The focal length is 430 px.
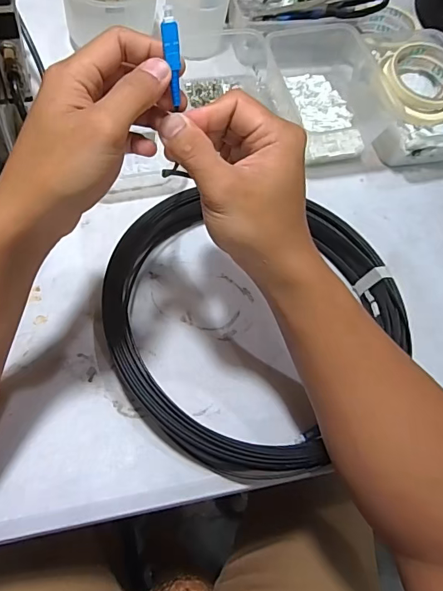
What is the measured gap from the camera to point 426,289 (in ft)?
1.64

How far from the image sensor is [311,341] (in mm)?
312

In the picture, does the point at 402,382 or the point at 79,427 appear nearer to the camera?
the point at 402,382

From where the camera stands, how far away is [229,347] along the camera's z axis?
0.43m

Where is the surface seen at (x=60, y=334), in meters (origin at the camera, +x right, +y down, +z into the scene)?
(-0.158, 0.037, 0.399)

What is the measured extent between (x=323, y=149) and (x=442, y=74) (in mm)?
174

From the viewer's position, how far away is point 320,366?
1.037 ft

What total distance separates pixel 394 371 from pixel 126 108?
0.24 m

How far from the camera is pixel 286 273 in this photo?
0.954ft

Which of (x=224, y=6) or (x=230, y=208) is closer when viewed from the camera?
(x=230, y=208)

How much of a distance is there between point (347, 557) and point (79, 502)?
1.018ft

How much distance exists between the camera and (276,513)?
1.715 feet

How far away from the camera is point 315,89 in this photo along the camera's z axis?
0.58 meters

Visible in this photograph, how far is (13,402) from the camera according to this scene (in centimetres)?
35.9

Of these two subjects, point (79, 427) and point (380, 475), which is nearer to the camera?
point (380, 475)

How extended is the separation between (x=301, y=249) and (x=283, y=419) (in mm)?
181

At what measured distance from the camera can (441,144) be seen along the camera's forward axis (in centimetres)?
54.7

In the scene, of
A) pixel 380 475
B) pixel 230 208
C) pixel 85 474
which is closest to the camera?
pixel 230 208

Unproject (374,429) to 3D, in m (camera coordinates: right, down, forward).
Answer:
(0.094, 0.086, 0.309)

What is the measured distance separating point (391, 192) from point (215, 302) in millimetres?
266

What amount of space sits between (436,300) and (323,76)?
1.079 ft

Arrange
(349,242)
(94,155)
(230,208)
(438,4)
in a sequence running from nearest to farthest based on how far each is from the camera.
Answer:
1. (94,155)
2. (230,208)
3. (349,242)
4. (438,4)

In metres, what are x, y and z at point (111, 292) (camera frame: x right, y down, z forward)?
(-0.104, -0.003, 0.382)
